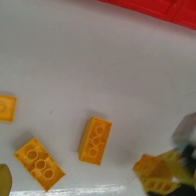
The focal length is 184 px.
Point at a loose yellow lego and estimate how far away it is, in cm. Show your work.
Location: (95, 140)
Edge pixels: (87, 162), (100, 118)
Size in pixels = sqrt((100 - 87)**2 + (162 - 118)**2) = 46 px
Physical size ~ 6.3 cm
Distance = focal length * physical size / size in pixels = 184 * 6.3 / 46 = 25.2 cm
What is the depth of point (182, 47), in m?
0.367
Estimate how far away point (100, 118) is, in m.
0.285
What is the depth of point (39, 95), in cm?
24.9
